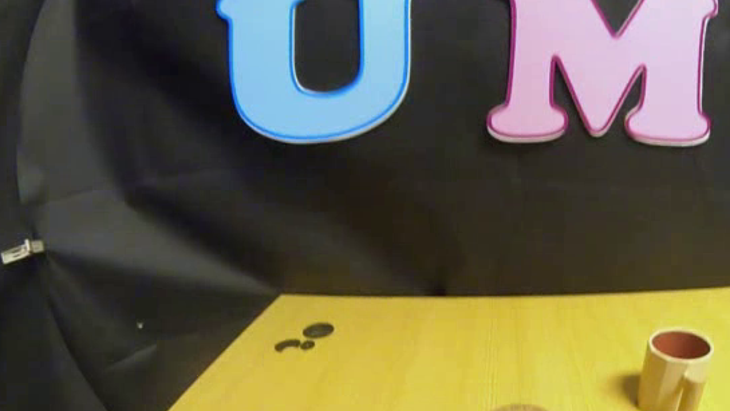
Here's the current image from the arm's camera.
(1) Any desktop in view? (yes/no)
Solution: yes
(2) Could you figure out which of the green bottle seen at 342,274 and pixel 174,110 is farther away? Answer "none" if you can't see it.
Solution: none
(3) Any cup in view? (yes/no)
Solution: yes
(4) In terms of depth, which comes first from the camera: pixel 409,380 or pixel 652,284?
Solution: pixel 409,380
